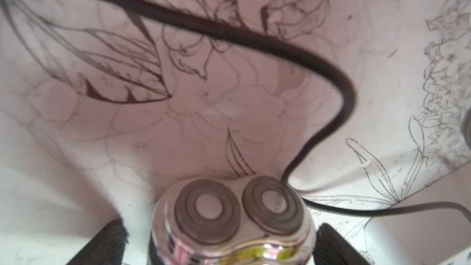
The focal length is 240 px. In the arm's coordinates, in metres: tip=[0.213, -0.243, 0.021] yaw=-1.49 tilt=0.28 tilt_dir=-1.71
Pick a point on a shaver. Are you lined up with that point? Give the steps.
Shaver: at (234, 212)
Going straight down, the gripper lands at: (221, 236)
Gap right in the picture ≈ 0.002 m
Gap up in the picture ≈ 0.024 m
Picture right, in the arm's axes = (cos(yaw), sin(yaw)) = (cos(-1.49), sin(-1.49)) = (0.081, -0.997)
Picture up, in the arm's axes = (-sin(yaw), cos(yaw)) = (0.997, 0.081)
Move = gap right × picture right + gap up × picture up = 0.002 × (0.081, -0.997) + 0.024 × (0.997, 0.081) = (0.024, 0.000) m
Target = tip + move = (0.213, -0.243) + (0.024, 0.000) = (0.237, -0.243) m
Length of the move = √(0.024² + 0.000²) = 0.024 m
Lined up (within 0.02 m)? 0.024 ≥ 0.02, so no
